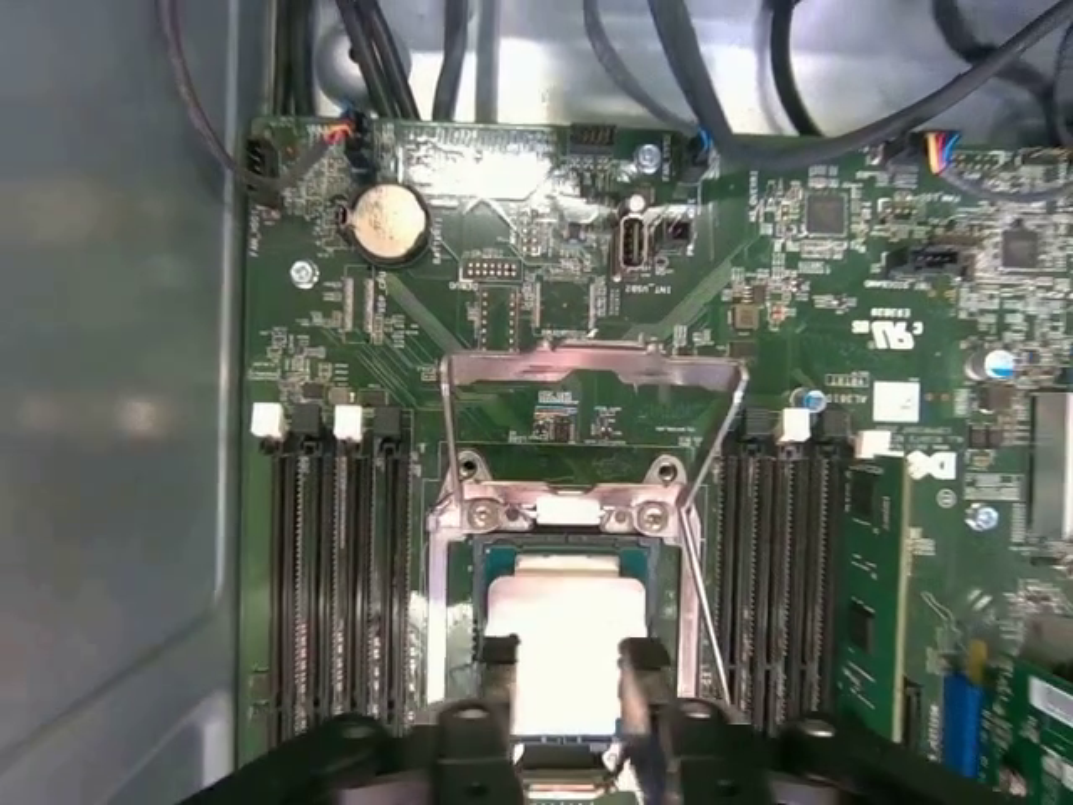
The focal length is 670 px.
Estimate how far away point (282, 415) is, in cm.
17.1
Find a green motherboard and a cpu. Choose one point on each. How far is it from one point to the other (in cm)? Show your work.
Green motherboard: at (805, 321), depth ≈ 19.2 cm
Cpu: at (562, 609), depth ≈ 18.2 cm
Difference across the image ≈ 10.8 cm
Depth difference = 19.2 − 18.2 = 1.0 cm
Total distance = √(difference across the image² + depth difference²) = √(10.8² + 1.0²) = 10.8 cm
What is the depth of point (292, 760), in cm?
9.7
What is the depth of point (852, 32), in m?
0.206
